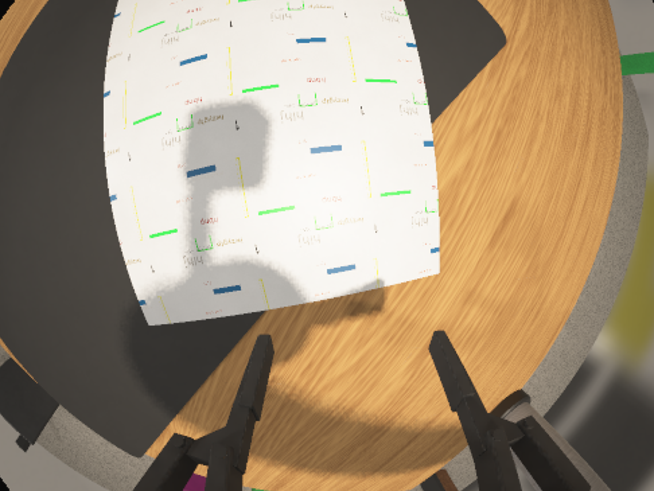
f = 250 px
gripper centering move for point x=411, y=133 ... right 40 mm; up 90 mm
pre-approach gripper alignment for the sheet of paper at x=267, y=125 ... left 45 mm; up 93 mm
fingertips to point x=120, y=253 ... left 147 mm; up 30 mm; forward 32 mm
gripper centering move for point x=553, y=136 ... right 213 mm; up 117 mm
